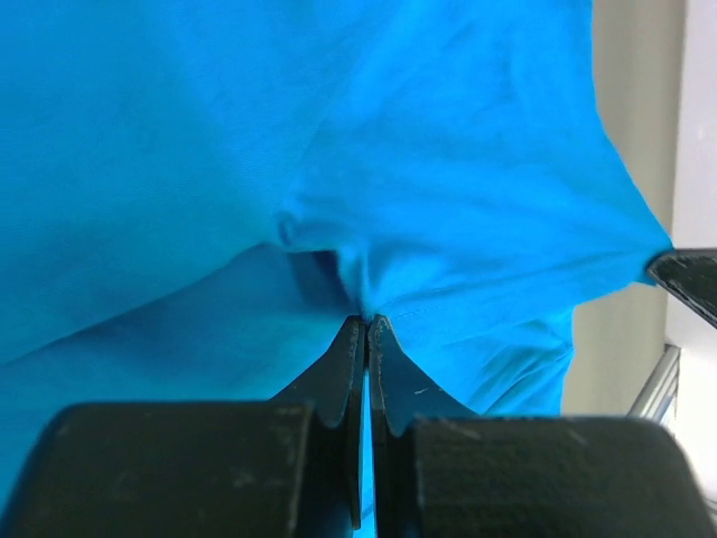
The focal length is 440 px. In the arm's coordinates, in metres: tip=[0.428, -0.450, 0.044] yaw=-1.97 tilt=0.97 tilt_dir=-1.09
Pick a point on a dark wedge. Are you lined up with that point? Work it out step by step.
Dark wedge: at (686, 275)
Where the gripper would land, going straight down: (343, 318)
Offset right in the image: about 0.143 m
Offset up in the image: about 0.007 m
Image right, in the arm's axes = (cos(yaw), sin(yaw)) = (cos(-1.97), sin(-1.97)) = (-0.389, -0.921)
Image up, in the arm's axes = (-sin(yaw), cos(yaw)) = (0.921, -0.389)
Move = offset right * image right + offset up * image up = 0.143 * (-0.389, -0.921) + 0.007 * (0.921, -0.389) = (-0.049, -0.134) m
New position = tip + move = (0.428, -0.450) + (-0.049, -0.134) = (0.379, -0.584) m
Distance to move = sqrt((-0.049)^2 + (-0.134)^2) = 0.143 m
Lined up (within 0.02 m)? 0.143 >= 0.02, so no
